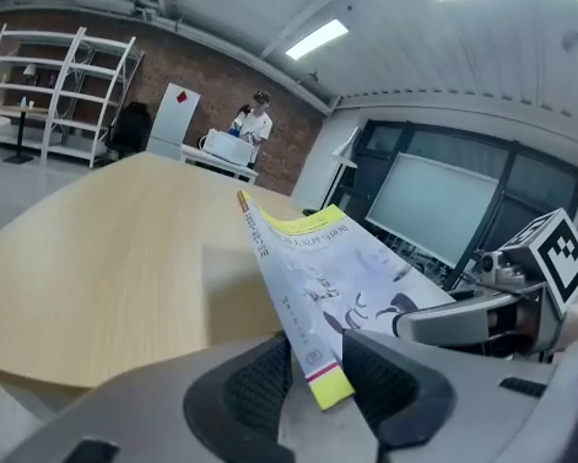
Operator: Looking from the camera, how much further away is the spot at (297, 145) than the spot at (178, 199)?
[a] 5.5 m
[b] 3.6 m
[c] 2.4 m
Robot: [b]
Operator: Looking from the camera, how much further away is the spot at (339, 112) than the spot at (173, 274)?
[a] 3.4 m
[b] 8.5 m
[c] 5.3 m
Robot: [a]
Operator: Looking from the camera, how much further away is the spot at (309, 200) than the spot at (466, 222)?
[a] 0.3 m
[b] 0.6 m
[c] 1.1 m
[d] 2.2 m
Robot: [d]
Operator: Report the depth value at the spot at (425, 111).
[a] 2.0 m
[b] 1.4 m
[c] 2.9 m
[d] 0.9 m
Robot: [a]
Operator: I need the actual distance from the spot at (339, 112) to the spot at (178, 199), not the on-screen one.
[a] 1.9 m
[b] 4.3 m
[c] 9.4 m
Robot: [b]
Operator: need distance the spot at (425, 111) to the spot at (309, 200)
[a] 1.6 m
[b] 2.6 m
Robot: [b]
Operator: How far off is the spot at (297, 145) from the spot at (466, 222)?
[a] 1.8 m
[b] 15.3 m
[c] 3.6 m
[d] 7.4 m
Robot: [c]
